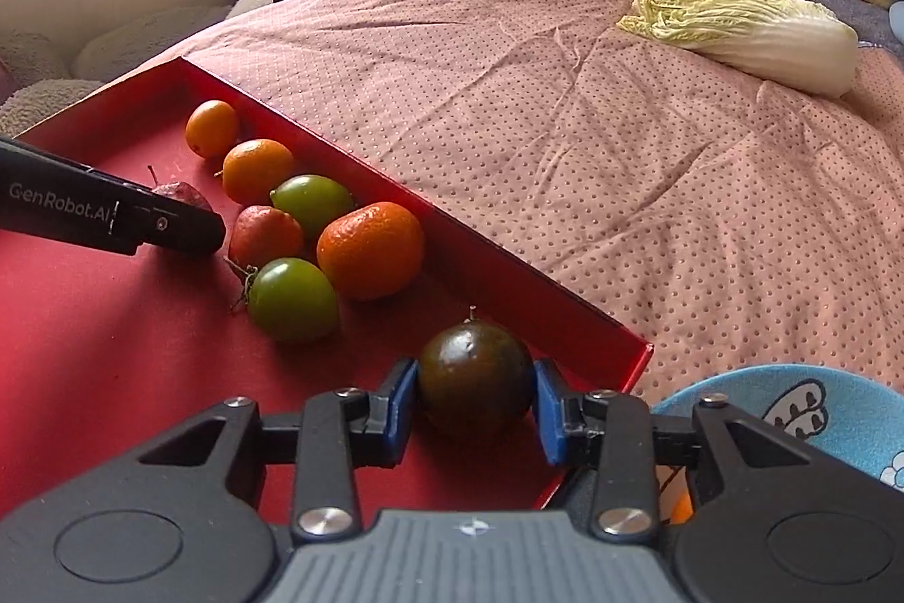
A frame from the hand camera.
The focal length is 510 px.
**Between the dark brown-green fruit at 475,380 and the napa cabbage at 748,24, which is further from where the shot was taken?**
Seen from the camera, of the napa cabbage at 748,24 and the dark brown-green fruit at 475,380 the further one is the napa cabbage.

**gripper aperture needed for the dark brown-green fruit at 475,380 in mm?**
From the image, the width of the dark brown-green fruit at 475,380 is estimated at 31 mm.

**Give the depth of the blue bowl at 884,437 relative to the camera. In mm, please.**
The blue bowl at 884,437 has a depth from the camera of 141 mm.

